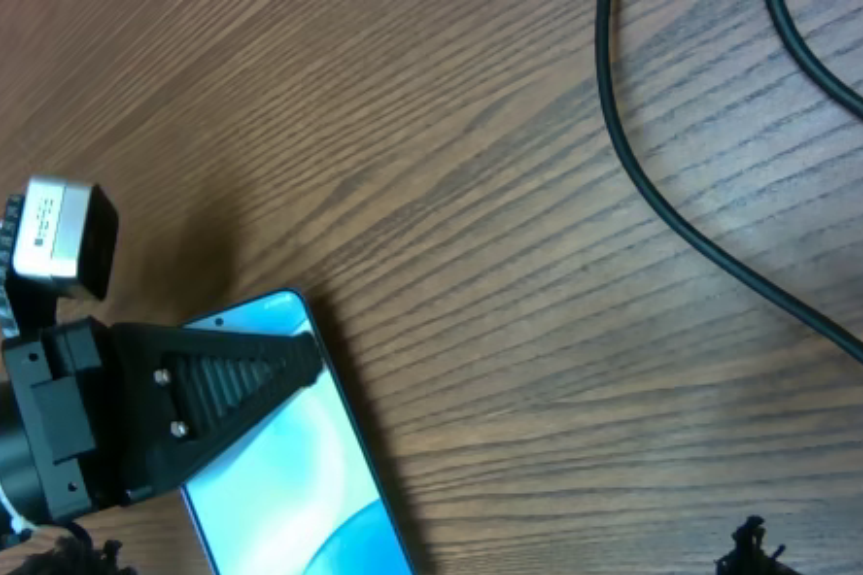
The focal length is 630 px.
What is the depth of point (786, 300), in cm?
19.0
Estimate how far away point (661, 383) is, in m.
0.23
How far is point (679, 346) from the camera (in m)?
0.22
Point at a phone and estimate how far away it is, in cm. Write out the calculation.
Pixel: (302, 542)
Endpoints: (210, 559), (379, 491)
Apparent span = sqrt((379 - 210)^2 + (559 - 491)^2) = 182 px
Physical span: about 7.4 cm
Depth = focal length * physical span / apparent span = 630 * 7.4 / 182 = 25.6 cm
